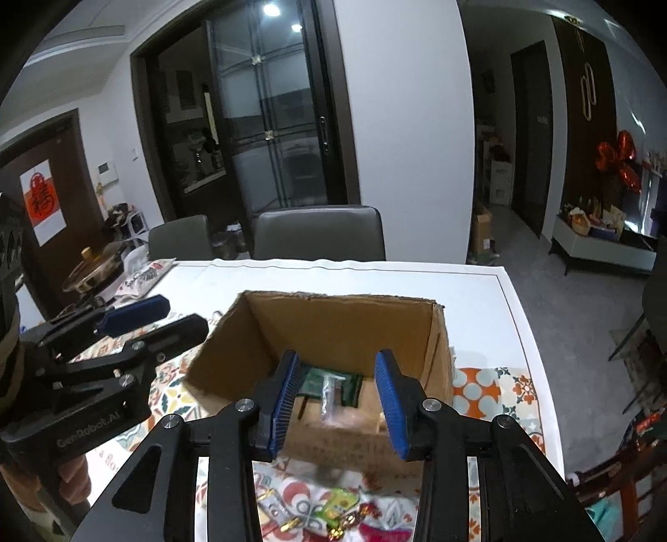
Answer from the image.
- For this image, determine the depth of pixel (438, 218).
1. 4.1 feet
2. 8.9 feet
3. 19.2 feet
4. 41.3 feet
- 1
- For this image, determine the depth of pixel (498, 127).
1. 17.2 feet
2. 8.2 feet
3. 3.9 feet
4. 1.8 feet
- 2
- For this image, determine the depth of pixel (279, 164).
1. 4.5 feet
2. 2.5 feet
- 1
